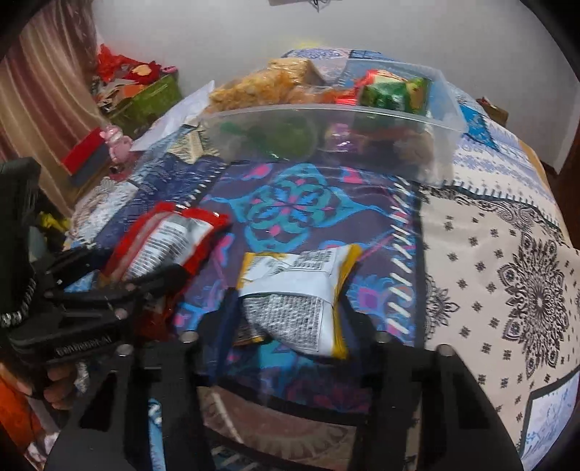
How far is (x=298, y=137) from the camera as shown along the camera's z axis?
18.9 centimetres

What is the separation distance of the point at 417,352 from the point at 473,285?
7.9 cm

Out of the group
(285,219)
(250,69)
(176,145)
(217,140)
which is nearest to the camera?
(285,219)

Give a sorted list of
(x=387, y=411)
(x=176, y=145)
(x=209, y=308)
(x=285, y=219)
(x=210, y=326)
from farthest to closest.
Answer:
(x=176, y=145) > (x=285, y=219) > (x=209, y=308) > (x=210, y=326) > (x=387, y=411)

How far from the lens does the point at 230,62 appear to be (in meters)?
1.099

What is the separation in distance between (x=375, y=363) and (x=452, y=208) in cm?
14.2

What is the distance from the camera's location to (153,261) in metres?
0.136

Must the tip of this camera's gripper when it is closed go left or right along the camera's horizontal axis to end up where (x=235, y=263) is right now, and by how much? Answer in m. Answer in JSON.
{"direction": "left", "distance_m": 0.035}

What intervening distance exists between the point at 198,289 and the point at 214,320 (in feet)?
0.237

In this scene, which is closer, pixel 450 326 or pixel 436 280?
pixel 450 326

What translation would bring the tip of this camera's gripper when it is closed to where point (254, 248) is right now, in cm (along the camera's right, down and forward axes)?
(-2.1, -3.1, 2.9)

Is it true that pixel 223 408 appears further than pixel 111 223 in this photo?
No

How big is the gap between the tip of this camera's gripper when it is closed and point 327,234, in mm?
54

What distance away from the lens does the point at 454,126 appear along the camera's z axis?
4.26 inches

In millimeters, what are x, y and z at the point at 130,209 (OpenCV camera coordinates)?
(-186, -37, 225)

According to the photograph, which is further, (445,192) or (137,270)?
(445,192)

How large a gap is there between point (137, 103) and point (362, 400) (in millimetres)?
1626

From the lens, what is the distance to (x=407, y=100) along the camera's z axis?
0.401ft

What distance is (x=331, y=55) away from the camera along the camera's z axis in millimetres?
371

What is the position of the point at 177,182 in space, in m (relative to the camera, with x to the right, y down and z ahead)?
(-0.142, -0.078, 0.269)

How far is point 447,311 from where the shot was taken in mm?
99

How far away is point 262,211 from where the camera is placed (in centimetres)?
18.1

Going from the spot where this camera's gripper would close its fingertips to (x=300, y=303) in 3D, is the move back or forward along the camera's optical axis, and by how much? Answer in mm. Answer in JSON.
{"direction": "back", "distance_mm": 38}

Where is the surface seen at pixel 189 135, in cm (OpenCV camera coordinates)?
(-16.4, -18.4, 33.9)

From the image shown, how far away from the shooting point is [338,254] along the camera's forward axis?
107 millimetres

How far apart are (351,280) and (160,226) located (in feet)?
0.470

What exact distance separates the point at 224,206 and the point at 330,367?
15.9 centimetres
